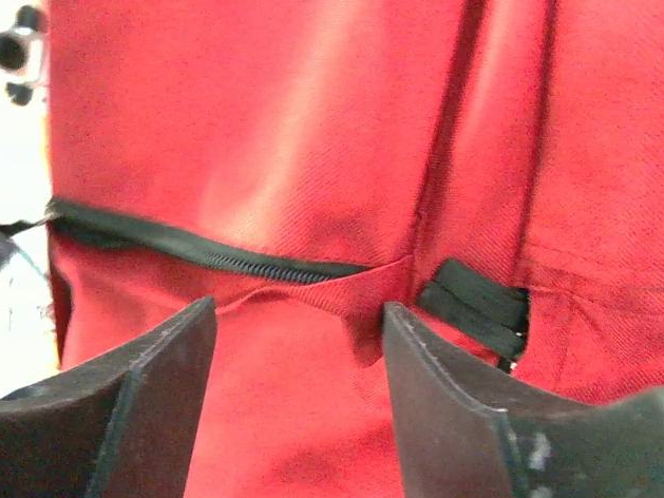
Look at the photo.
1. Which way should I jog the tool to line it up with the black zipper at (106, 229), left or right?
left
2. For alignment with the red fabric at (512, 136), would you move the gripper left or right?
right
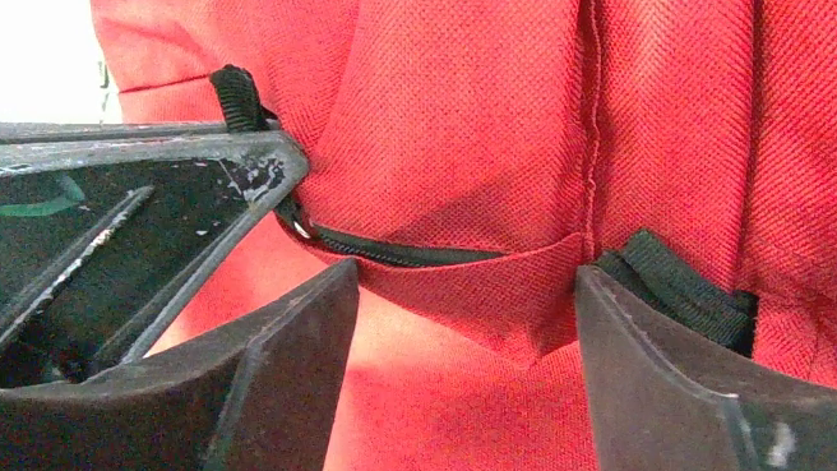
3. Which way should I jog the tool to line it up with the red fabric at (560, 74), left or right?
right
